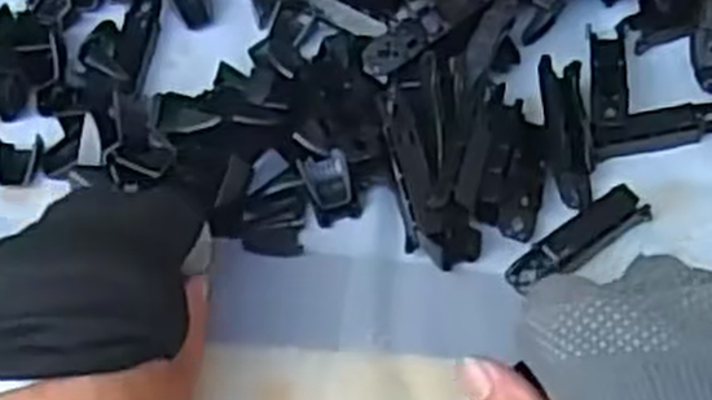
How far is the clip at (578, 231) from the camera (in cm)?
39.5
